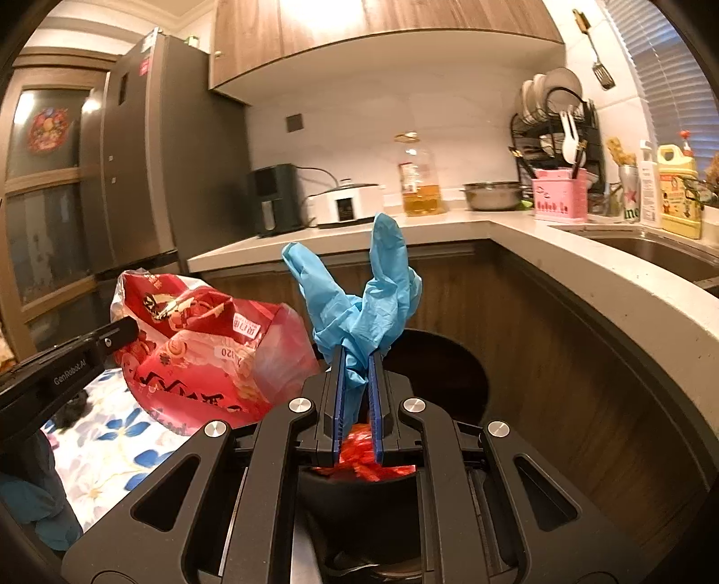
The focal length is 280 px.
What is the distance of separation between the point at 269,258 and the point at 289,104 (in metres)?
0.92

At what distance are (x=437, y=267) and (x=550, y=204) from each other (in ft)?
1.18

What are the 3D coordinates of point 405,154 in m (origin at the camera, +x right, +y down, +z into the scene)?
(0.190, -0.503, 0.951)

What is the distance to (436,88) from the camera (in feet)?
3.29

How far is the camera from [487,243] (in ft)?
2.21

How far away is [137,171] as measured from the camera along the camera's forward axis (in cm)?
65.5

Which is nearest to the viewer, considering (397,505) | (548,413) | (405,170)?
(397,505)

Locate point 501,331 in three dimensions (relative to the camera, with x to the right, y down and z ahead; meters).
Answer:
(0.407, 0.127, 0.680)

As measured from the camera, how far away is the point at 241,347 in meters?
0.14

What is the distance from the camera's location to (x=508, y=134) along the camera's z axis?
1.00 m

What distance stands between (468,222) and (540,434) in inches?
20.55

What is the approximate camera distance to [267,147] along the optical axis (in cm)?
123.5

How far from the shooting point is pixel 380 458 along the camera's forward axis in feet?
0.22

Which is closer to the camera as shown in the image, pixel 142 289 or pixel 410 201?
pixel 142 289

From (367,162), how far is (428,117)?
373 millimetres

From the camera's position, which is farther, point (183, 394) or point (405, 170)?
point (405, 170)

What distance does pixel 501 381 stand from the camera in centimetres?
66.8
